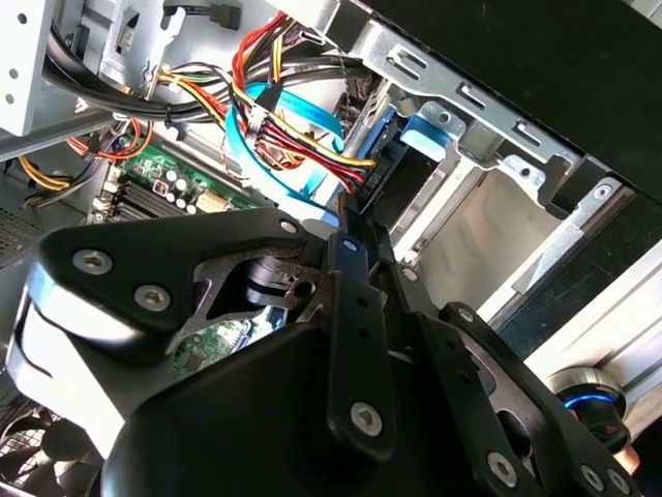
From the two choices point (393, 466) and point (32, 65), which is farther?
point (32, 65)

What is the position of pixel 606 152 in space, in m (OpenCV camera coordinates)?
(0.085, -0.029, 0.124)

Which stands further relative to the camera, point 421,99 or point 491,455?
point 421,99

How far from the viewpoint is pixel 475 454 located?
0.067 meters

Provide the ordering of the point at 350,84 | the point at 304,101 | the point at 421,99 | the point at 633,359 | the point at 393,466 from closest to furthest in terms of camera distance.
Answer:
the point at 393,466 → the point at 421,99 → the point at 304,101 → the point at 350,84 → the point at 633,359

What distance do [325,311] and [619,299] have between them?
1.145ft

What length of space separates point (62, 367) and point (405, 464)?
6.2 centimetres

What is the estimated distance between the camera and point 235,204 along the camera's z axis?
31.8cm

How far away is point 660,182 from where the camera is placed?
0.126 m

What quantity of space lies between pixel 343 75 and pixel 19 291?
28.6cm

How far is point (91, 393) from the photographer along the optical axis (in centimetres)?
6.7

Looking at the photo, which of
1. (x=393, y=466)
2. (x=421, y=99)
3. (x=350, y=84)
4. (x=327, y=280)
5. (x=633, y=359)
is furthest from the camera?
(x=633, y=359)

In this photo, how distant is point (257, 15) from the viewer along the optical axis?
0.886 feet

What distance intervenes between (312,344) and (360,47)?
9.1cm

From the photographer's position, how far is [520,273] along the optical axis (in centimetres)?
15.4

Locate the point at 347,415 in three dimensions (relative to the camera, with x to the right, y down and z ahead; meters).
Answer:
(0.003, 0.027, 0.064)

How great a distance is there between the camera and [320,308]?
97 mm

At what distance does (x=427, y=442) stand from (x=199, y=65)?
270 mm

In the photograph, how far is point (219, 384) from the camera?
0.223 feet

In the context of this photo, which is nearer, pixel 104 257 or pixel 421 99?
pixel 104 257

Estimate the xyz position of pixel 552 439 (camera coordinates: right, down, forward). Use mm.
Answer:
(48, 41, 87)

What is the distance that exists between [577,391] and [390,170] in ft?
1.068

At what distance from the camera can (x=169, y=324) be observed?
0.070m
